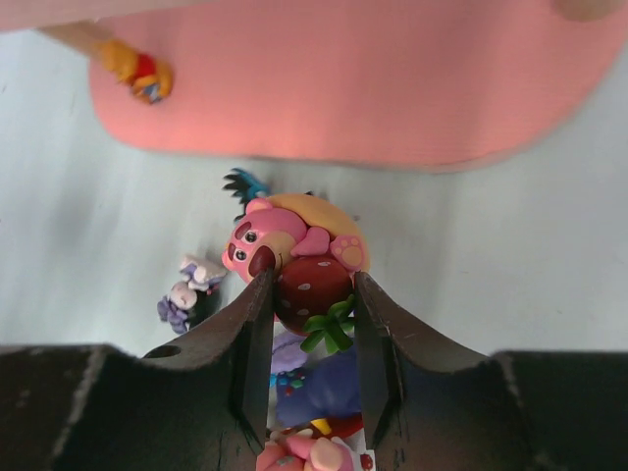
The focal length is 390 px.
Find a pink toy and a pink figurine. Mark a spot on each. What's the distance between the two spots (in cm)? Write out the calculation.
Pink toy: pixel (297, 453), depth ≈ 21.7 cm
Pink figurine: pixel (285, 228), depth ≈ 15.2 cm
Offset across the image ≈ 12.7 cm
Depth offset = 21.7 - 15.2 = 6.5 cm
Straight-line distance = √(offset across the image² + depth offset²) = √(12.7² + 6.5²) = 14.3 cm
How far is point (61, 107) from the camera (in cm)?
39.9
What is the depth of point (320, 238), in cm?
15.1
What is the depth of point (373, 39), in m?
0.224
